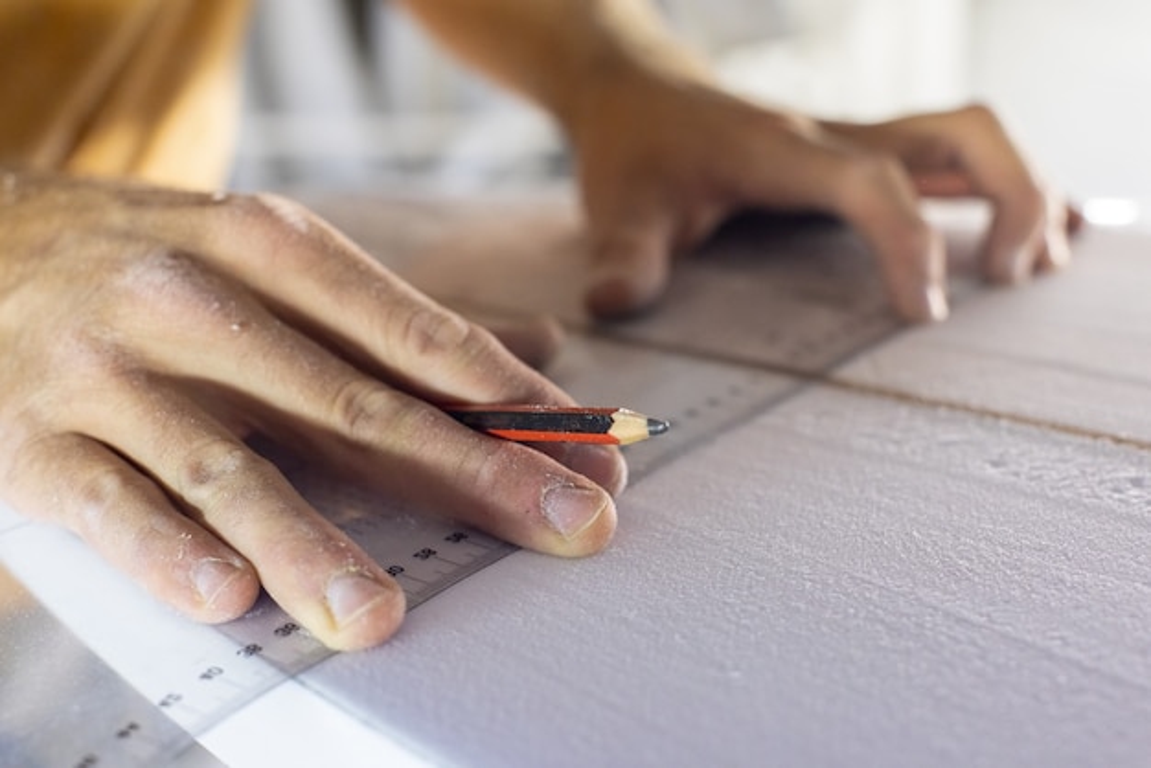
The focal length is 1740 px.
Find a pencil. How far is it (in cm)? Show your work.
Position in the image: (559, 423)
Endpoints: (447, 412), (666, 429)
Apparent span = sqrt((666 - 447)**2 + (429 - 412)**2) = 220 px
Actual span ~ 4.6 cm
Distance = focal length * actual span / apparent span = 1740 * 4.6 / 220 = 36.4 cm
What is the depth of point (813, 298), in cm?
53.7
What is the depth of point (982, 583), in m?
0.34
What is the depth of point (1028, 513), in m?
0.37
